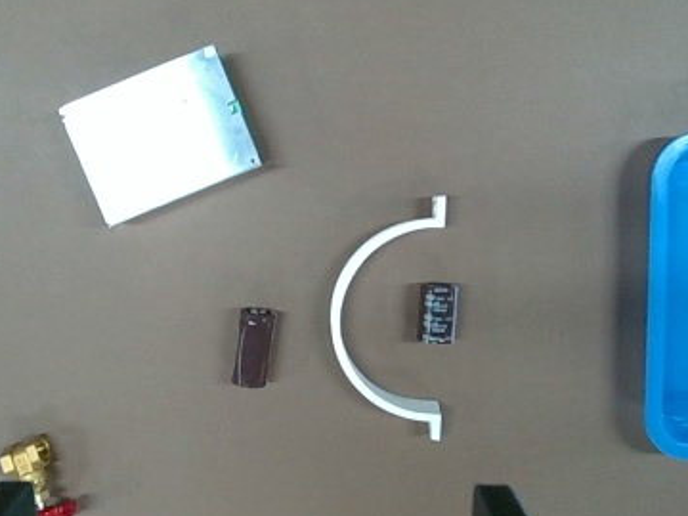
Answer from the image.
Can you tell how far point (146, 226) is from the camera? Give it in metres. The camera is 0.606 metres from point (146, 226).
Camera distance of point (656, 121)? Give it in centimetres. Point (656, 121) sits about 61.0 centimetres away.
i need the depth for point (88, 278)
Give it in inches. That's 24.0 inches.
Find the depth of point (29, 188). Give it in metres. The depth is 0.597 metres.
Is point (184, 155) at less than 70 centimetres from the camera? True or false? True.
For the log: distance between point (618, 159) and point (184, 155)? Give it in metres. That's roughly 0.349 metres.
